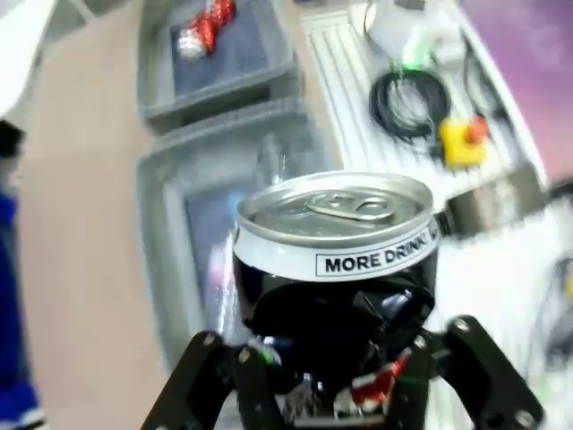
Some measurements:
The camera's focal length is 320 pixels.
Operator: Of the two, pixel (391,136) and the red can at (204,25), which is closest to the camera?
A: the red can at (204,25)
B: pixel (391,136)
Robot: A
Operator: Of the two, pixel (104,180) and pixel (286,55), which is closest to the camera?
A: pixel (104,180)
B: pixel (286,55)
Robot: B
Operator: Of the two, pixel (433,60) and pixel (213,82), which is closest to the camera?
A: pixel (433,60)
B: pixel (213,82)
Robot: B
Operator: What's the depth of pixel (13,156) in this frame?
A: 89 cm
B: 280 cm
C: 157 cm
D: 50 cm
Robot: D
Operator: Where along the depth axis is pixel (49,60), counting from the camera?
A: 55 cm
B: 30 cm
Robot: A
